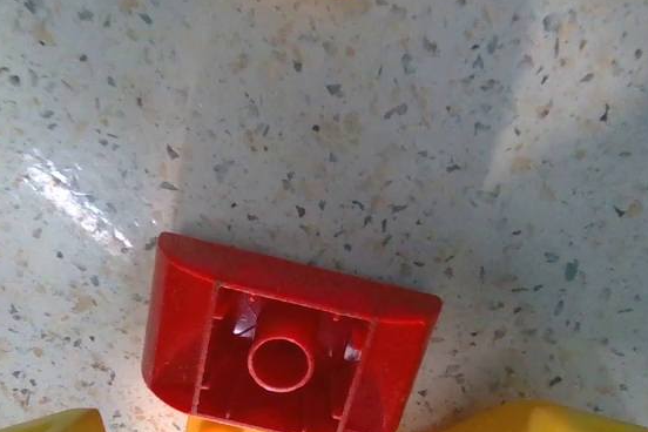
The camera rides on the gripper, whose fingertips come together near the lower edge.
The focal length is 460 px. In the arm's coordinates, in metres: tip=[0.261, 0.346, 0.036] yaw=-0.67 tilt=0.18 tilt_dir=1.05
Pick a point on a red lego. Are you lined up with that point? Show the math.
Red lego: at (264, 343)
Going straight down, the gripper lands at: (314, 424)
Offset right in the picture: about -0.010 m
Offset up in the picture: about 0.018 m
Picture right, in the arm's axes = (cos(yaw), sin(yaw)) = (cos(-0.67), sin(-0.67)) = (0.784, -0.621)
Picture up, in the arm's axes = (-sin(yaw), cos(yaw)) = (0.621, 0.784)
Move = offset right * picture right + offset up * picture up = -0.010 * (0.784, -0.621) + 0.018 * (0.621, 0.784) = (0.003, 0.020) m
New position = tip + move = (0.261, 0.346) + (0.003, 0.020) = (0.264, 0.366) m
Distance to move = sqrt(0.003^2 + 0.020^2) = 0.02022 m
Lined up (within 0.02 m)? 0.02022 >= 0.02, so no
